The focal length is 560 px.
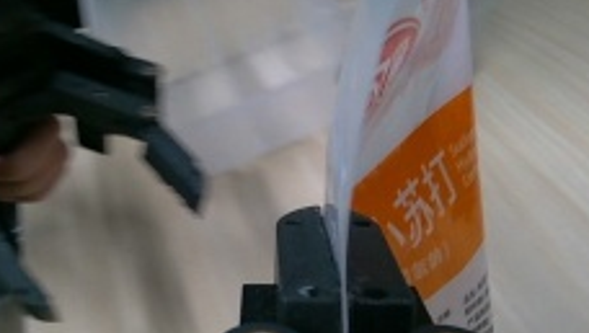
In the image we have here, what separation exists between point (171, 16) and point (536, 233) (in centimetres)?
28.9

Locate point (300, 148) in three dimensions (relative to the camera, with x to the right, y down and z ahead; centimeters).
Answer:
(0.4, -1.1, 36.1)

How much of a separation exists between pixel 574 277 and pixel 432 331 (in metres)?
0.22

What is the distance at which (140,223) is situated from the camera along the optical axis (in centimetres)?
34.5

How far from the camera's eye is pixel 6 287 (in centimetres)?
19.4

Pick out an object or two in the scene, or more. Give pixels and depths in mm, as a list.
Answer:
- thin bag (422, 158): 129 mm

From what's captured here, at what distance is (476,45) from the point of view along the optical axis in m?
0.40

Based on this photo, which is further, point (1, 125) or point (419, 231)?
point (1, 125)

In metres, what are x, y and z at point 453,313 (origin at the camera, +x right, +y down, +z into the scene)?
(0.047, 0.044, 0.165)

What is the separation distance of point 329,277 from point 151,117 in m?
0.18

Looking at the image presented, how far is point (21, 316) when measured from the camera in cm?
42.6

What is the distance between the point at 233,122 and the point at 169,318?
116 mm

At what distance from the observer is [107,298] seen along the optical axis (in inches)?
12.13

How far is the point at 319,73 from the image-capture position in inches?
12.79

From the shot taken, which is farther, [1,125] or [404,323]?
[1,125]

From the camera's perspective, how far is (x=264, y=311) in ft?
0.29

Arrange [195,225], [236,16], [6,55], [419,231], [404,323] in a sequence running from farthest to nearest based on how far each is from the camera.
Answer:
[236,16] → [195,225] → [6,55] → [419,231] → [404,323]

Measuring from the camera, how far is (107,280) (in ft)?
1.04
